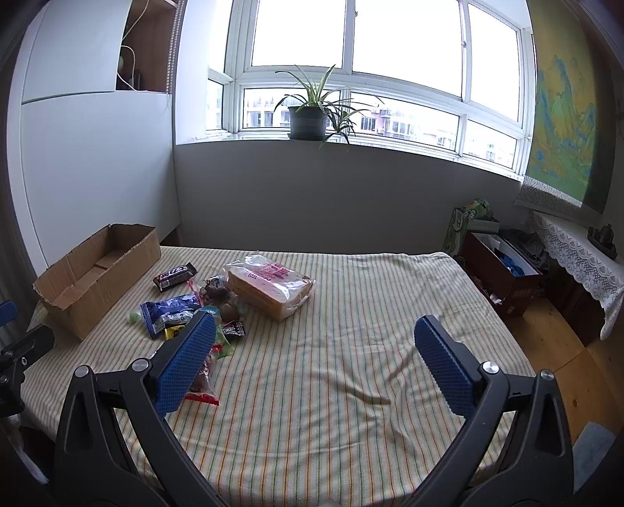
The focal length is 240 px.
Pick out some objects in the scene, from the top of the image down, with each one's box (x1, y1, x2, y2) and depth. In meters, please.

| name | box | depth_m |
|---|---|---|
| green potted plant | [274, 65, 368, 143] | 0.714 |
| brown cardboard box | [460, 232, 542, 318] | 0.525 |
| dark chocolate bar wrapper | [153, 262, 197, 292] | 0.343 |
| blue snack package | [140, 294, 201, 339] | 0.261 |
| yellow snack package | [164, 325, 184, 340] | 0.251 |
| red plastic snack bag | [184, 344, 222, 406] | 0.193 |

